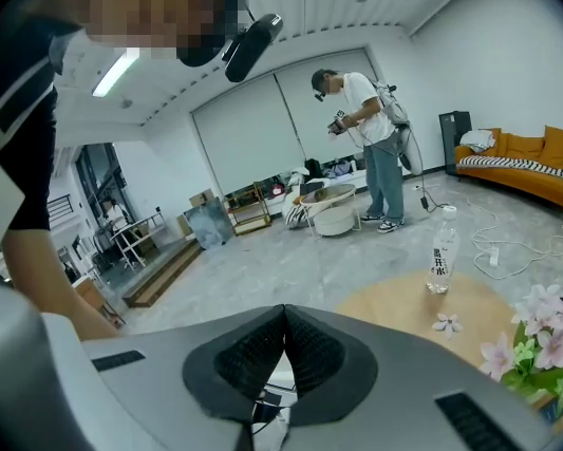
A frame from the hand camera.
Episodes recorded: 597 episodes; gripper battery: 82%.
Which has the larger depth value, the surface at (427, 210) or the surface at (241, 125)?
surface at (241, 125)
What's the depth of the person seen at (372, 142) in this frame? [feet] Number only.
3.5
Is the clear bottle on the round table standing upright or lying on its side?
The bottle is standing upright.
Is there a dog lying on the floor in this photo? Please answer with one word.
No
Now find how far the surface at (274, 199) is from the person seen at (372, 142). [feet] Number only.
6.4
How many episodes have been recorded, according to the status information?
597 episodes
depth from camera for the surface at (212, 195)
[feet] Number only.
9.6
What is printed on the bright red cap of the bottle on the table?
The bottle's cap is white, not red.
